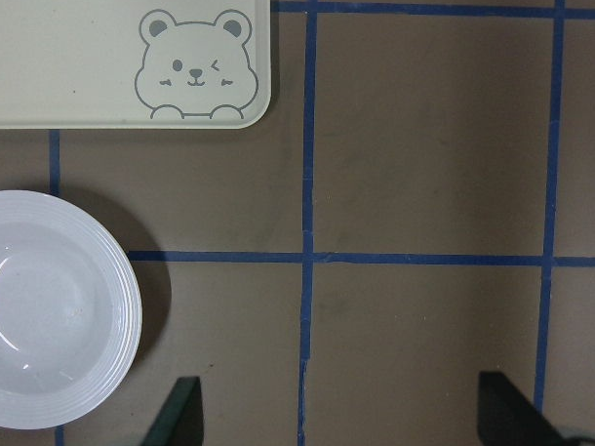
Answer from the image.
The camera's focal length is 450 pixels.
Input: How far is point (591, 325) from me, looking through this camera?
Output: 0.442 m.
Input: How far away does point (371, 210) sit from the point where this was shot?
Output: 0.435 m.
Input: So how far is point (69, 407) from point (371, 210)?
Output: 0.340 m.
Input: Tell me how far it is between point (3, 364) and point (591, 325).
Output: 0.575 m.
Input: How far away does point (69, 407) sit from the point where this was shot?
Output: 0.428 m.
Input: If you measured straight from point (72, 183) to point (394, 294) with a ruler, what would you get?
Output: 0.328 m.
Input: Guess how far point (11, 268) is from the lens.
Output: 0.433 m.
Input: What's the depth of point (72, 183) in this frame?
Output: 0.434 m.
